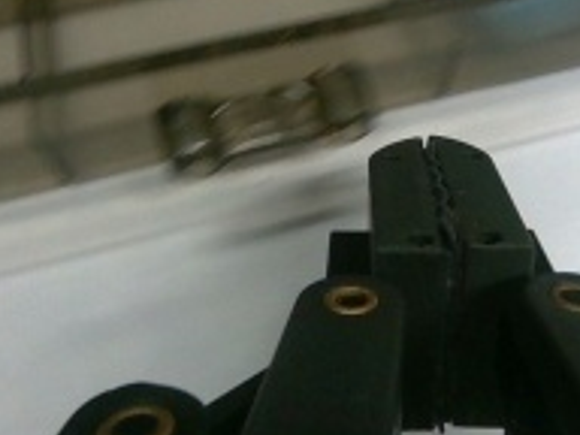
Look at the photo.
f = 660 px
<question>How far from the camera would you say pixel 255,16 is? Measure in cm.</question>
<answer>14.1 cm</answer>
<question>quick q: pixel 442,52 farther from cam than pixel 493,191?</question>
<answer>yes</answer>
<question>In terms of distance from the camera, does pixel 34,58 exceed pixel 360,34?</question>
<answer>yes</answer>
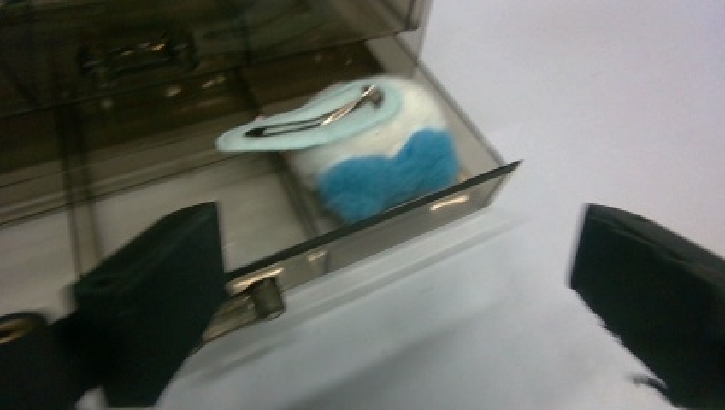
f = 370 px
<question>How far from the camera would you say pixel 301,392 is? Measure in cm.</question>
<answer>11.8 cm</answer>
<question>quick q: pixel 154,265 farther from cam than pixel 276,76?</question>
<answer>no</answer>
<question>In terms of distance from the camera, does pixel 481,57 exceed pixel 503,200?</question>
<answer>yes</answer>
